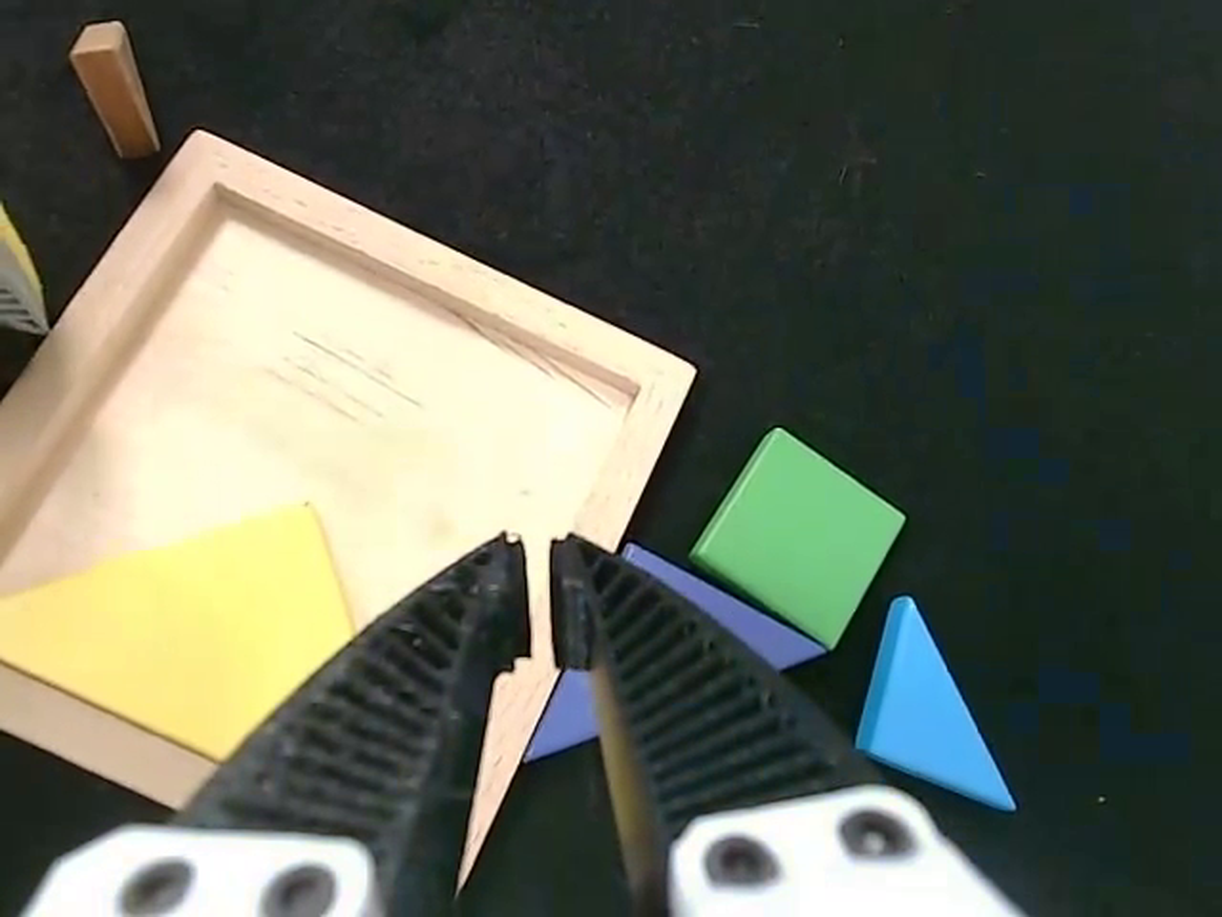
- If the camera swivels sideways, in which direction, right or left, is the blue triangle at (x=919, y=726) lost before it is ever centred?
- left
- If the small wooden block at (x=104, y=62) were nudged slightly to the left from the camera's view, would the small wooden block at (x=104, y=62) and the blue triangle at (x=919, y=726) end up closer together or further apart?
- further apart
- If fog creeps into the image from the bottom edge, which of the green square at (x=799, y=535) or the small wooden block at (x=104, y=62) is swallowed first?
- the green square
